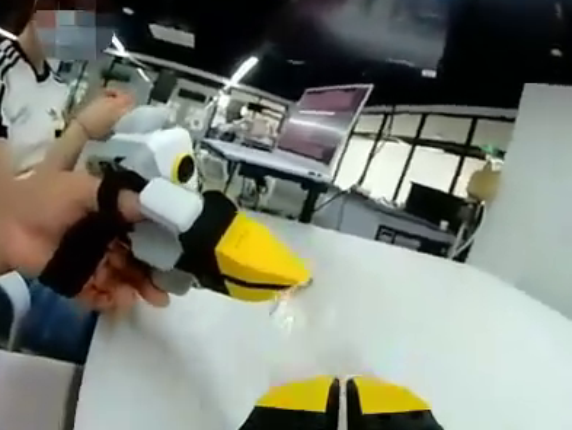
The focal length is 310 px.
[request] How much distance lies between the laptop seen at (319, 124) and the broad white desk seen at (549, 369), point to point?
[reply] roughly 29.6 in
[request] Is the broad white desk seen at (549, 369) more distant from the camera than 6 in?
[reply] yes
[request] Give the depth of the laptop seen at (319, 124) relative to the camera.
[reply] 31.2 in or so.
[request] please estimate depth for the spot at (345, 217)
[reply] Approximately 101.0 in.
[request] how far away is the spot at (376, 225) from the camera in this shot
[reply] The spot at (376, 225) sits about 91.9 in away.
